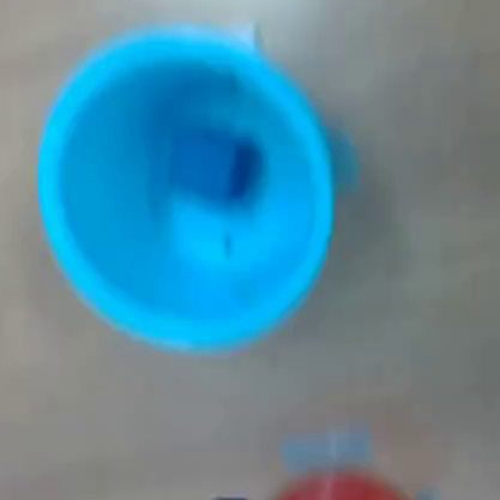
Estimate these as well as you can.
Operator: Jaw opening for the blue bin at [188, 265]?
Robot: around 9.9 cm
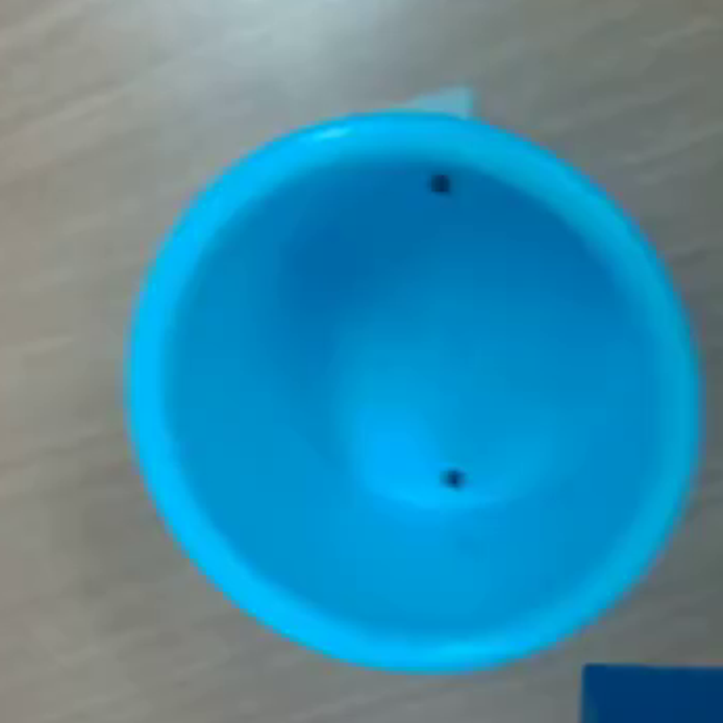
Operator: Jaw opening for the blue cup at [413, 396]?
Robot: around 9.9 cm
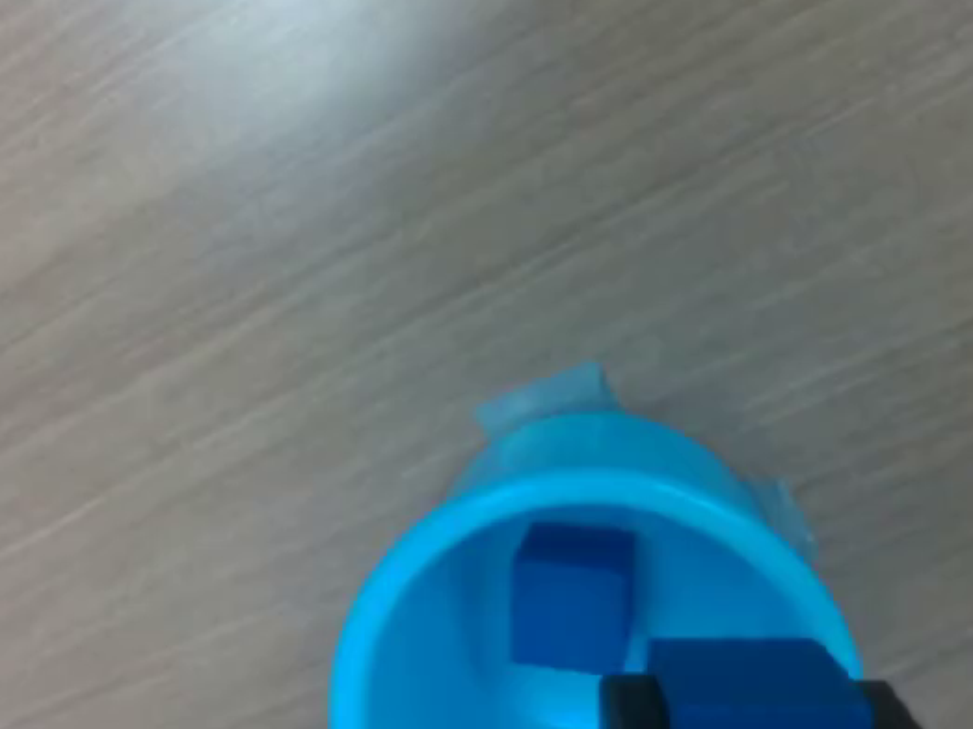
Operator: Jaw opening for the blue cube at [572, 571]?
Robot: around 2.6 cm
